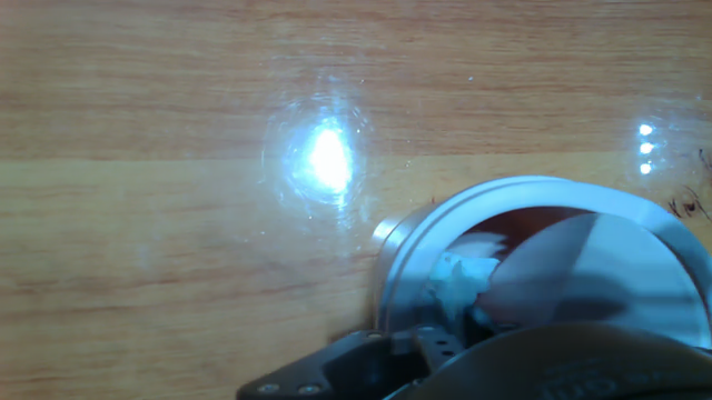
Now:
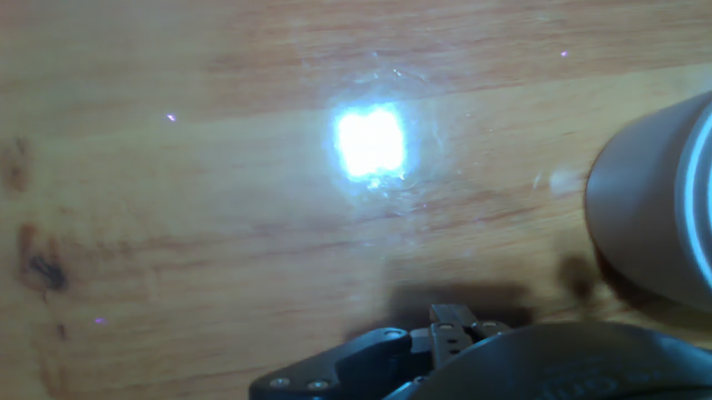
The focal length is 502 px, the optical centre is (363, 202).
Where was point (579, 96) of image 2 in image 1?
[370, 174]
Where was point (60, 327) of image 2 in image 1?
out of view
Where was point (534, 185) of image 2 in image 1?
[320, 259]
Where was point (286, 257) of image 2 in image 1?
[49, 317]
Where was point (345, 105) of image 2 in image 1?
[130, 159]
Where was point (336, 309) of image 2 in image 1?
[99, 377]
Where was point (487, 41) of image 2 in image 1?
[285, 109]
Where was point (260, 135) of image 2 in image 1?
[34, 183]
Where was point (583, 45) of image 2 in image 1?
[379, 123]
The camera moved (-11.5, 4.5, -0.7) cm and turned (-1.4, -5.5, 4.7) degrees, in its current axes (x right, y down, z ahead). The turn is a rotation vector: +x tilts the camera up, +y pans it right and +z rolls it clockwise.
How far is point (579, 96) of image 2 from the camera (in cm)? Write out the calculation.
In image 1: (370, 174)
Lens distortion: small
Corrected for the turn = (370, 174) rotated by (1.4, 5.5, -4.7) degrees = (416, 159)
Shift in x = 416 − 579 = -163 px
Pixels from centre = 416 − 363 = 53 px
Depth = (focal length × move right − pixels from centre × move ahead) / shift = (502 × (-11.5) − 53 × (-0.7)) / (-163) = (-5773 − (-37.1)) / (-163) = -5735.9 / (-163) = 35.2 cm
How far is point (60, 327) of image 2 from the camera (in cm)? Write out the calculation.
In image 1: out of view, so can't triangulate
Depth by eye ≈ 37.5 cm
